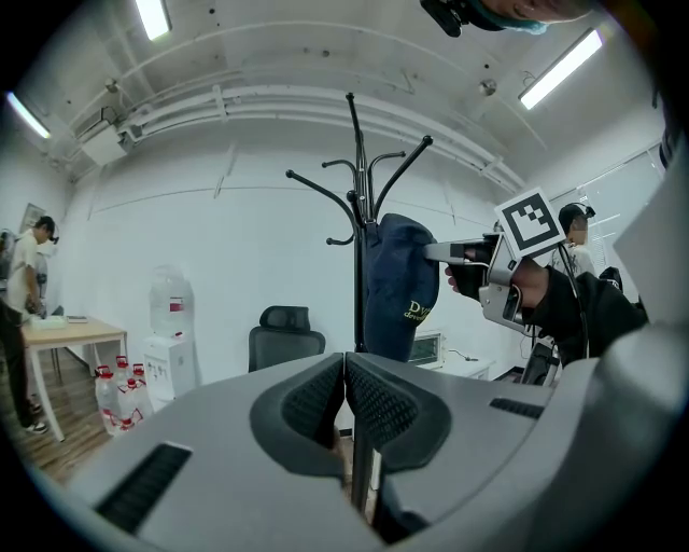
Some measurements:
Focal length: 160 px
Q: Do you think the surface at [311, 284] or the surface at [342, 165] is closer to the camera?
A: the surface at [311, 284]
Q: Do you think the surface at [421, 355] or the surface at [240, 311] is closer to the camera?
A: the surface at [421, 355]
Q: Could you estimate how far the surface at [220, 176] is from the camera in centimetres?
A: 126.8 centimeters
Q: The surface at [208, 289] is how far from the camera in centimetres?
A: 110.6 centimeters
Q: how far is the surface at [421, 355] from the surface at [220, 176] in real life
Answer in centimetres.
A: 229.6 centimeters
